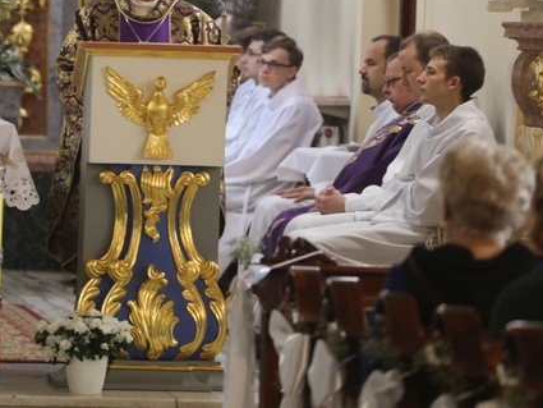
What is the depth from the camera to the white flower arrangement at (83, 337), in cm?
996.7
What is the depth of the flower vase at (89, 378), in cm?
1004.5
